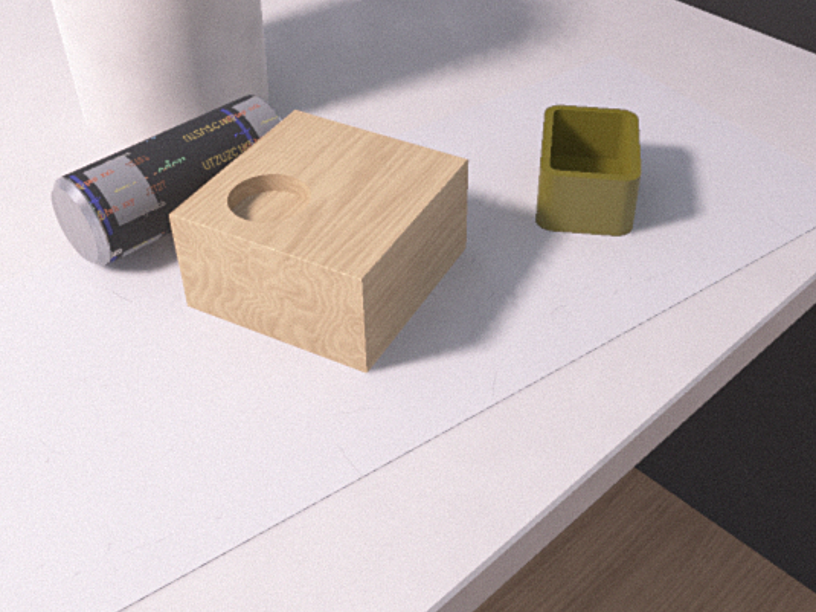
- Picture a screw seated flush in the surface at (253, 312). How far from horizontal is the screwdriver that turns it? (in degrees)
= 0
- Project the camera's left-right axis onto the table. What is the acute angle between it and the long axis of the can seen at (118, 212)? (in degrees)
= 44
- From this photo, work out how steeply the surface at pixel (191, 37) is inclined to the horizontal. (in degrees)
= 89
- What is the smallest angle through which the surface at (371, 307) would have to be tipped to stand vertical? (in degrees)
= 0
